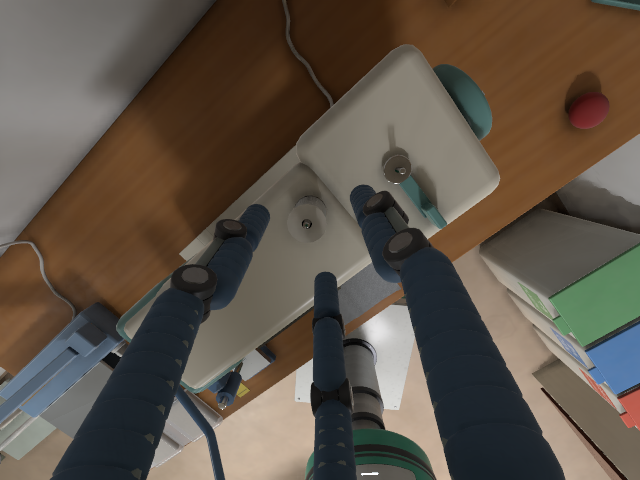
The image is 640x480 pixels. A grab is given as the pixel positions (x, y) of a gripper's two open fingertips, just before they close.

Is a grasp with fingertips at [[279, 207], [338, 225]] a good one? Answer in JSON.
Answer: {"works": true}

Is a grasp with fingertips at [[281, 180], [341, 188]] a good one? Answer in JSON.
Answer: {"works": false, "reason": "slips"}

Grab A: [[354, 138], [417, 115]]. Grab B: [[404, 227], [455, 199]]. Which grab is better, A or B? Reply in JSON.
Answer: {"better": "B", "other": "misses"}

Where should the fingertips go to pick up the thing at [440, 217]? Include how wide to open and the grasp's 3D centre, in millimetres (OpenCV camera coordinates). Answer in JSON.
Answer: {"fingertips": [[394, 152], [436, 234]], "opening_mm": 82, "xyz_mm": [83, -38, 235]}

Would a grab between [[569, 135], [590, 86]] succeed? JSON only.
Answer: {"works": true}

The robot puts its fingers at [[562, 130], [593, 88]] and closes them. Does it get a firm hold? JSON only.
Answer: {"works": true}

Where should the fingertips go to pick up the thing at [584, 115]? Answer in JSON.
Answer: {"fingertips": [[578, 136], [585, 86]]}

